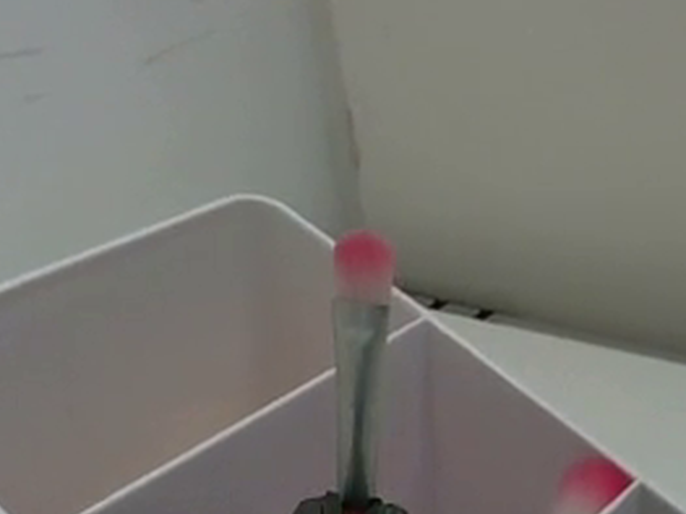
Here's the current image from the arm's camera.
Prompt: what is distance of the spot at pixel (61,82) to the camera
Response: The spot at pixel (61,82) lies at roughly 450 mm from the camera.

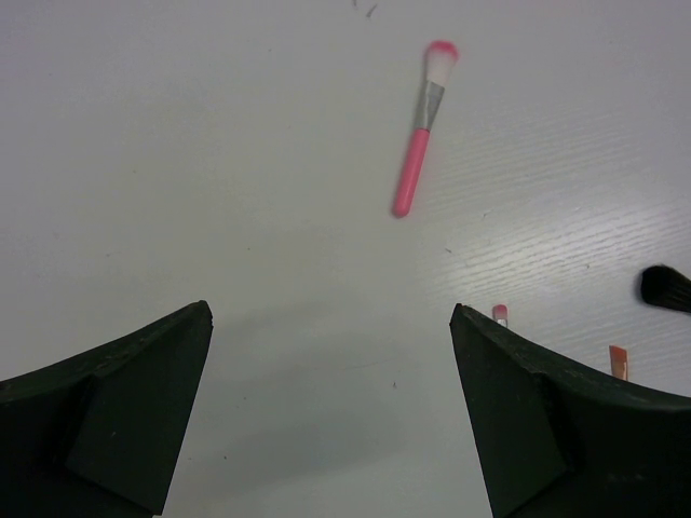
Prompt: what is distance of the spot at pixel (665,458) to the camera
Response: The spot at pixel (665,458) lies at roughly 53 mm from the camera.

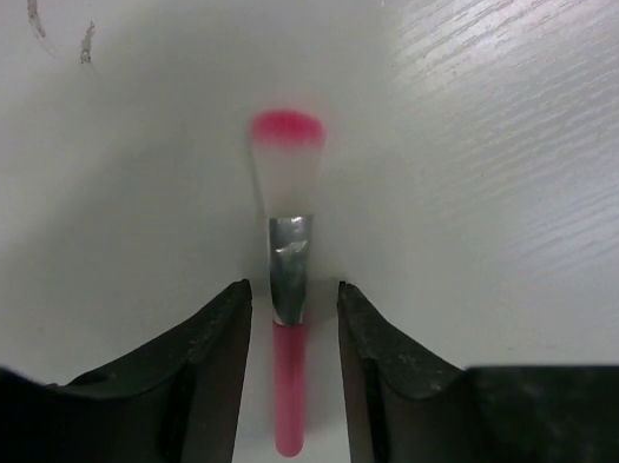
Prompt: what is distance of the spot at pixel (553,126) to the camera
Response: The spot at pixel (553,126) lies at roughly 124 mm from the camera.

